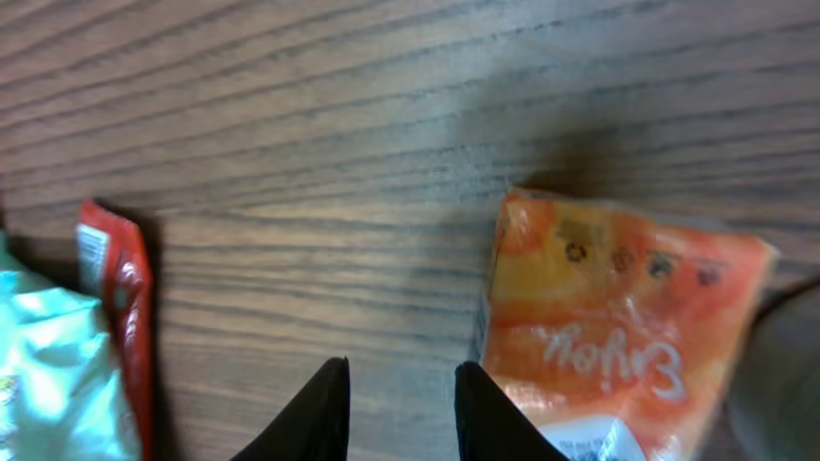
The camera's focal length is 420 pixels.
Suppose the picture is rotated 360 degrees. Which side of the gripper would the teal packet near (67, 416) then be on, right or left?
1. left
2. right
1. left
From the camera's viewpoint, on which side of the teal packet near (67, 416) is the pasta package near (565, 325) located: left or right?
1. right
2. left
1. right
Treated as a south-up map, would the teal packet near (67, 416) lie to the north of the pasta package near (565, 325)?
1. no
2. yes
2. yes
